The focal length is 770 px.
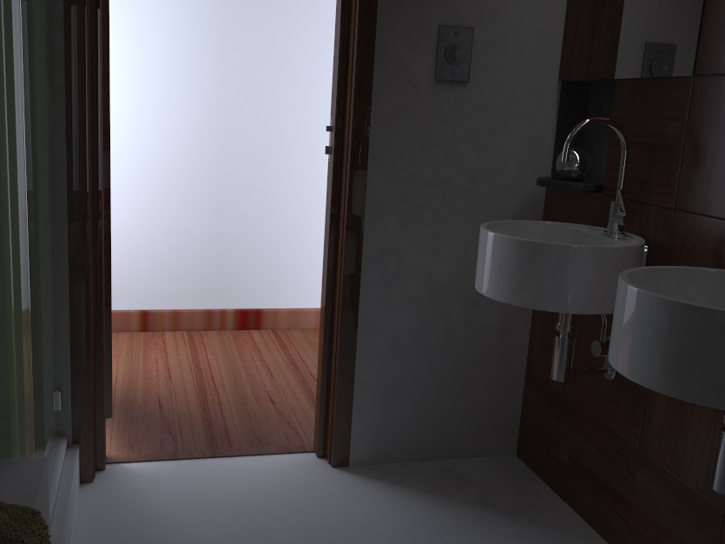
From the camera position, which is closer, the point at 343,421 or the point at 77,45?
the point at 77,45

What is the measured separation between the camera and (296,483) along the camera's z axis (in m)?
2.40

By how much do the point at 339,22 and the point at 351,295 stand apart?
830mm

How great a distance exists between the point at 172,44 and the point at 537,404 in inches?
92.1

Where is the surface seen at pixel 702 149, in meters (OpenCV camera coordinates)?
(0.79, -0.29, 1.83)

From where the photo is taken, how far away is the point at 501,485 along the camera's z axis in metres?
2.49

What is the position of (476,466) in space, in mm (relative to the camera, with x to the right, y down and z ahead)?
(383, 654, 2611)

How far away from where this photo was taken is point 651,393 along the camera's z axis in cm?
201

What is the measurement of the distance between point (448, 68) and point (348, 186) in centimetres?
46

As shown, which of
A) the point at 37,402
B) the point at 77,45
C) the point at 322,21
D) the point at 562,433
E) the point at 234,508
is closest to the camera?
the point at 37,402

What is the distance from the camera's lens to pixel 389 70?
90.4 inches

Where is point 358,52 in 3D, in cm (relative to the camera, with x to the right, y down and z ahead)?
(-1, -64, 226)

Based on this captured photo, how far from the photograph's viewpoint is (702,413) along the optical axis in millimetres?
1828

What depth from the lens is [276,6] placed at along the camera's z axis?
145 inches

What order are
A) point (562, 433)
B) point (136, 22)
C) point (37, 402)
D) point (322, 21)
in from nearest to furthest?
point (37, 402) < point (562, 433) < point (136, 22) < point (322, 21)

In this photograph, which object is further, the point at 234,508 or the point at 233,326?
the point at 233,326

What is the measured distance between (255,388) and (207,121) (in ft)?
4.49

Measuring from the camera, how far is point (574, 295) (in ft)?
6.10

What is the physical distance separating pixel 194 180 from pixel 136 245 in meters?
0.43

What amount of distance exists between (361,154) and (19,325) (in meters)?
1.19

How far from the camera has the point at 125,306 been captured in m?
3.79

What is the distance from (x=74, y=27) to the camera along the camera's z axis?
2.03 metres

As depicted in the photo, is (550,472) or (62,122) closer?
(62,122)
